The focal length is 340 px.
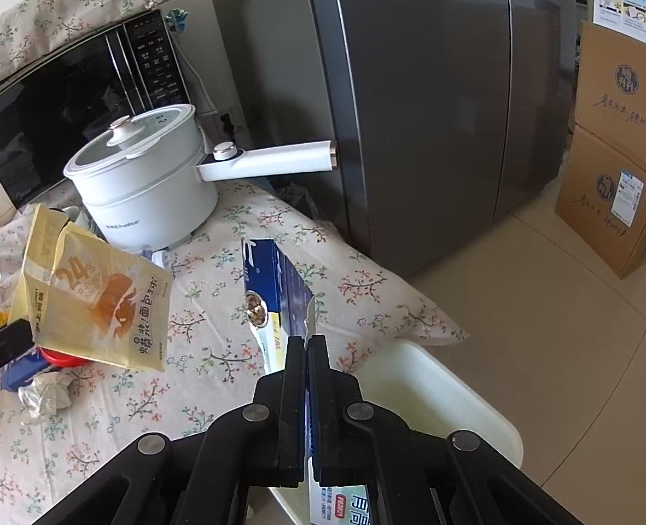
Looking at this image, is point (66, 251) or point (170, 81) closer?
point (66, 251)

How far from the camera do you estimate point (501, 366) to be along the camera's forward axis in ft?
1.923

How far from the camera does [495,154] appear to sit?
66.3 centimetres

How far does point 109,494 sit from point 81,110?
2.267ft

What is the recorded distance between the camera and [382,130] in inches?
18.55

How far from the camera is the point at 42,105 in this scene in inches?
16.43

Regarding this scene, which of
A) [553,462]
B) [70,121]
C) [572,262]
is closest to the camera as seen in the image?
[553,462]

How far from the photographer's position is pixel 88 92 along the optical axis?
0.465 meters

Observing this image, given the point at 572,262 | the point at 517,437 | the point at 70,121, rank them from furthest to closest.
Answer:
the point at 572,262, the point at 70,121, the point at 517,437

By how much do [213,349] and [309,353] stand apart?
0.270 meters

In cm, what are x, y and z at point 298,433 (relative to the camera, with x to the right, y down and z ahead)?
(-0.6, 4.3, 7.7)

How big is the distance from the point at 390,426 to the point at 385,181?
1.632 ft

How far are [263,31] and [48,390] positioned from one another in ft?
2.273

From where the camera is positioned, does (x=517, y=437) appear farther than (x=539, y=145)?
No

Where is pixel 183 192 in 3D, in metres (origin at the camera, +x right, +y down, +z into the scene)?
(-0.204, -0.102, 0.457)

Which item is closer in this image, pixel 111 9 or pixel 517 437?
pixel 517 437

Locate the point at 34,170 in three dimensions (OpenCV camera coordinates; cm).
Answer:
(-57.5, -18.5, 47.2)

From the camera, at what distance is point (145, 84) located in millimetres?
514

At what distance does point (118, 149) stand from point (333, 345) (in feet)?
1.310

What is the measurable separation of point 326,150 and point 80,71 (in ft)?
1.633

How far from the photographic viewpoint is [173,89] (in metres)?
0.550

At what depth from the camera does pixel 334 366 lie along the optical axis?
1.029 feet

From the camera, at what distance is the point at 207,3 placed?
2.229ft
